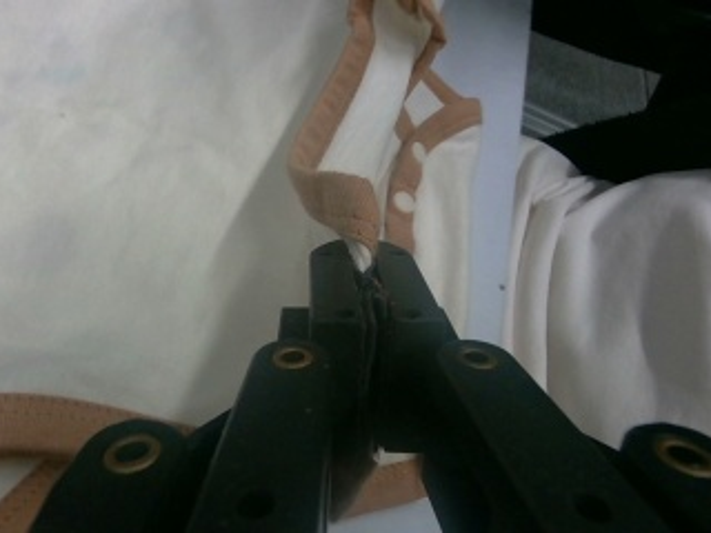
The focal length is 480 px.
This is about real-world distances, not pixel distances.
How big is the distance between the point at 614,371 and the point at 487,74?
150 millimetres

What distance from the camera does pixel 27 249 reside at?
0.442ft

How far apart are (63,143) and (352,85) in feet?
0.329

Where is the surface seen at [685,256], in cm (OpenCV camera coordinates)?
(13.9, -0.4, 21.6)

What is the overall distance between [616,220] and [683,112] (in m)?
0.104

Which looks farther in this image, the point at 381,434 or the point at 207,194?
the point at 207,194

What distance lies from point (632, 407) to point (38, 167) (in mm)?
227

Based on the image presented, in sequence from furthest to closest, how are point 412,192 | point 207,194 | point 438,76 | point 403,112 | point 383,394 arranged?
point 438,76 > point 403,112 > point 412,192 > point 207,194 > point 383,394

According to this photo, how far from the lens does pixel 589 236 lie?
25.9 cm

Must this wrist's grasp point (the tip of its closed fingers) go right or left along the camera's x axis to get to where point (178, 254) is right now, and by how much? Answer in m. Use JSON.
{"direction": "left", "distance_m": 0.055}

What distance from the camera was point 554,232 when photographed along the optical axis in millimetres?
258

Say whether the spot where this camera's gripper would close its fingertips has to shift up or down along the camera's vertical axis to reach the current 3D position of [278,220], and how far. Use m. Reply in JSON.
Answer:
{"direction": "up", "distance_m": 0.023}

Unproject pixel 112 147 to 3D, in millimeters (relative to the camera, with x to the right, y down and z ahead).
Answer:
(-85, -41, 160)

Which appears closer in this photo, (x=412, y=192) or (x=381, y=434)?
(x=381, y=434)

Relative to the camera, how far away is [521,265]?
244 millimetres

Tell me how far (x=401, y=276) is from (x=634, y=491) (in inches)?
2.16

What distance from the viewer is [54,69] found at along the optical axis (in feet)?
0.554

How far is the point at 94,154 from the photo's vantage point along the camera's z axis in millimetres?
157

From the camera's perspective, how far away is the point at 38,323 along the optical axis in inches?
4.96

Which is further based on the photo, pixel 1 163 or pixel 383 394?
pixel 1 163

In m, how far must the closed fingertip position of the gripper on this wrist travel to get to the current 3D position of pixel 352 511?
0.059

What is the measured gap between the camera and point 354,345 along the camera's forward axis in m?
0.081

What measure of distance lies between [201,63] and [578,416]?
0.206 metres

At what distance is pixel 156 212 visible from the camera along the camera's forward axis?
0.505ft

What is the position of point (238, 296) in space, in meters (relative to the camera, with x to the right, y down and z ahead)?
(-0.036, 0.009, 0.147)

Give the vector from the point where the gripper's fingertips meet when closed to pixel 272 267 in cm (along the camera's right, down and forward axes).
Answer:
(-2.6, -0.7, 4.1)

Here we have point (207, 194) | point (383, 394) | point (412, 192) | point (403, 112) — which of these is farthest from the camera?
point (403, 112)
